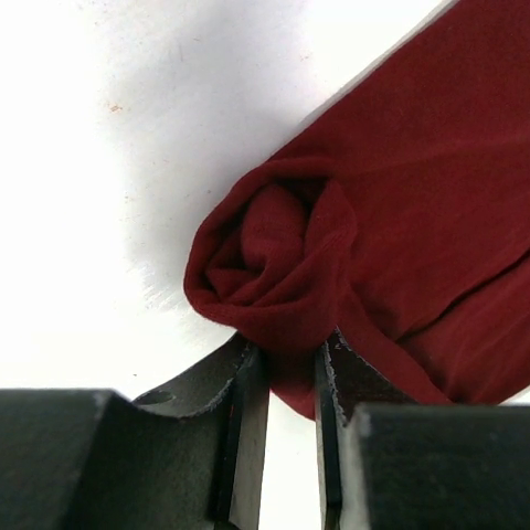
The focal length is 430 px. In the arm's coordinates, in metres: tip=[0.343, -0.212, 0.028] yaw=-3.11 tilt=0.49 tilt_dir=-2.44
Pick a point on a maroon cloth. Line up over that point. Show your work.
Maroon cloth: at (466, 215)
Where the gripper would land: (279, 292)
Gap right in the image ≈ 0.077 m
Gap up in the image ≈ 0.021 m
Image right, in the arm's axes = (cos(yaw), sin(yaw)) = (cos(-3.11), sin(-3.11)) = (-1.000, -0.032)
Image up, in the arm's axes = (-sin(yaw), cos(yaw)) = (0.032, -1.000)
Move = gap right * image right + gap up * image up = 0.077 * (-1.000, -0.032) + 0.021 * (0.032, -1.000) = (-0.076, -0.023) m
Goal = tip + move = (0.343, -0.212) + (-0.076, -0.023) = (0.267, -0.235) m
Distance to move = sqrt((-0.076)^2 + (-0.023)^2) = 0.079 m
Lined up before the move (within 0.02 m)? 0.079 >= 0.02, so no
